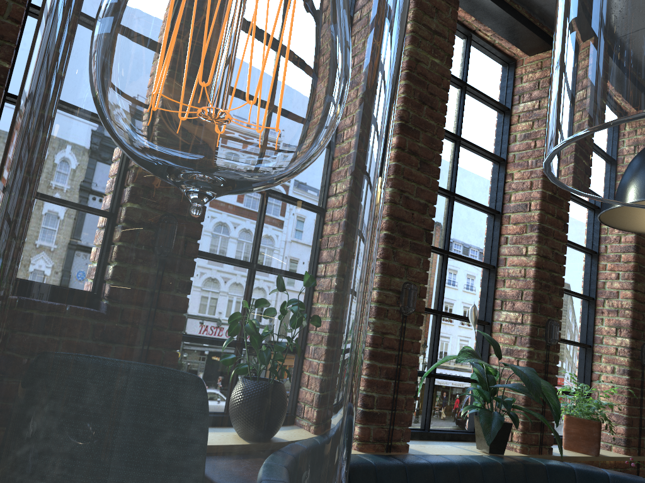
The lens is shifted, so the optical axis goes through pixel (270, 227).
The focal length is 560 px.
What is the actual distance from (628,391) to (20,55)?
4.10 metres

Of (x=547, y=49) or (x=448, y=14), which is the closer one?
(x=448, y=14)

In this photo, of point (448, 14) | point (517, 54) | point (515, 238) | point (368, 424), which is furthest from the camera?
point (517, 54)

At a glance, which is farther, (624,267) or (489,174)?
(624,267)

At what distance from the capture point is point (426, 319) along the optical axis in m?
3.05

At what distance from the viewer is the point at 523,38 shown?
3.34 meters

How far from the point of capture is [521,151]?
3429 millimetres

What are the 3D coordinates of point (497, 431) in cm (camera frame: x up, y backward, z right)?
(-97, -265, 109)

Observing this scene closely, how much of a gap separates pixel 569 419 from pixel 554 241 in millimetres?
1146

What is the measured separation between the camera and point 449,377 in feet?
10.1

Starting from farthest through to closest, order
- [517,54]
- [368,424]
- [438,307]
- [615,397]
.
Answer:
[615,397] > [517,54] > [438,307] > [368,424]

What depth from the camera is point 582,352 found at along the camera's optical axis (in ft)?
13.0

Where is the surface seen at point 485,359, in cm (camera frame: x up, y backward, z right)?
(-78, -328, 127)

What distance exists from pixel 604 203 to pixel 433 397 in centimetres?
148

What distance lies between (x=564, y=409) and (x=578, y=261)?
3.42ft

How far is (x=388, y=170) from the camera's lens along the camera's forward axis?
2576mm

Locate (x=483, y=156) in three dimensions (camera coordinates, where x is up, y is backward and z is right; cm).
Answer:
(43, -342, 131)

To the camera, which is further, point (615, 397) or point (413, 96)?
point (615, 397)

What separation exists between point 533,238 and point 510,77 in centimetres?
110

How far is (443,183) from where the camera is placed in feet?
10.5

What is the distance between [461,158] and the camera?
330 centimetres

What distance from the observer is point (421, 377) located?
9.85 ft

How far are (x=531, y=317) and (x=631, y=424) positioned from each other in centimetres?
137
